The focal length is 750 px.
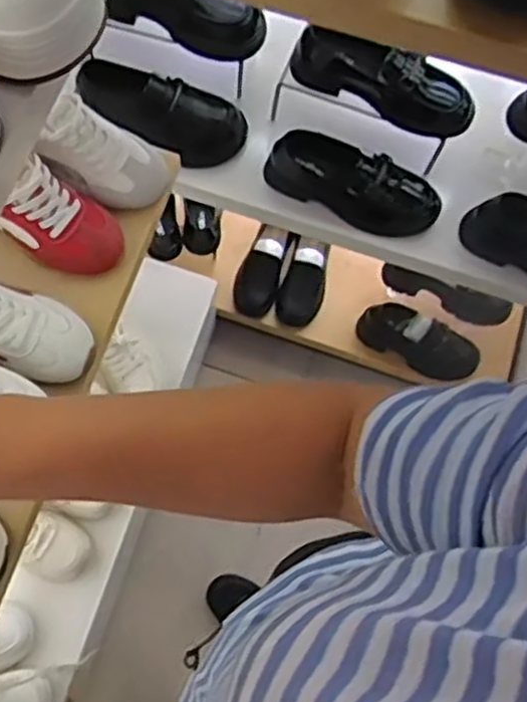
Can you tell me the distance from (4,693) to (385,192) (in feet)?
2.780

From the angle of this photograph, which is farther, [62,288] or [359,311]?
[359,311]

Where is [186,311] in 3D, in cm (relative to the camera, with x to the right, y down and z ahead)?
(-13.6, -7.3, 128.2)

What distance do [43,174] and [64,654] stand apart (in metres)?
0.739

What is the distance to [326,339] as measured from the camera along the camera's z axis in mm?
1489

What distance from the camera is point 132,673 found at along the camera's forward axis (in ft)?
4.613

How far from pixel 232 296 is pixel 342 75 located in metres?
0.621

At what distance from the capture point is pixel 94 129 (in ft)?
2.565

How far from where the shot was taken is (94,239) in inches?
31.37

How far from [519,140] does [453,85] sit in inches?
4.51

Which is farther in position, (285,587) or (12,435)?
(285,587)

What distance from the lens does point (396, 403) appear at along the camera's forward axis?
1.280 feet

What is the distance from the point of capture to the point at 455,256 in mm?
1018

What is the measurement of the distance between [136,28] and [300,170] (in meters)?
0.292

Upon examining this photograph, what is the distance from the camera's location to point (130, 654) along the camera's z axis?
141.0cm

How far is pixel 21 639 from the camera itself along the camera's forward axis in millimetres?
1091

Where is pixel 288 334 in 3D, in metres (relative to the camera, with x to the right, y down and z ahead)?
(0.045, -0.039, 1.494)

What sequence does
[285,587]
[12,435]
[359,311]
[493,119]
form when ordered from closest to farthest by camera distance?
[12,435] → [285,587] → [493,119] → [359,311]

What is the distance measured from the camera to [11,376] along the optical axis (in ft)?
2.278

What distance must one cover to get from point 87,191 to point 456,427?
57.7 centimetres

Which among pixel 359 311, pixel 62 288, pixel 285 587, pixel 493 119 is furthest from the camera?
pixel 359 311

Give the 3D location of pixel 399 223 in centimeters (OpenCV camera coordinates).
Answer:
(17.3, -17.0, 97.9)
